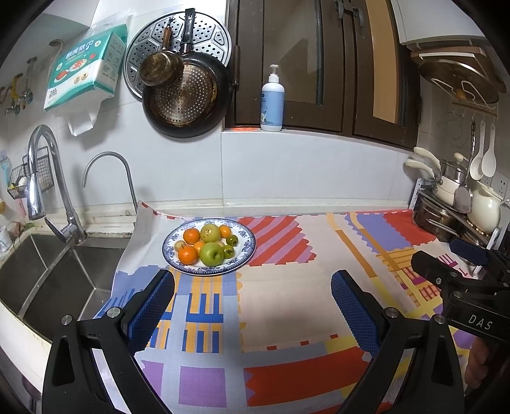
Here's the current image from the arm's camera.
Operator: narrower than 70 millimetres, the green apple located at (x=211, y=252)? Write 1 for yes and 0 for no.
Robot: 1
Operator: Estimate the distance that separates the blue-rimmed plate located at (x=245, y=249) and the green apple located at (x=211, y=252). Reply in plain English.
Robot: About 88 millimetres, straight-line.
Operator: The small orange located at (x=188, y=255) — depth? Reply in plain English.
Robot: Around 371 millimetres.
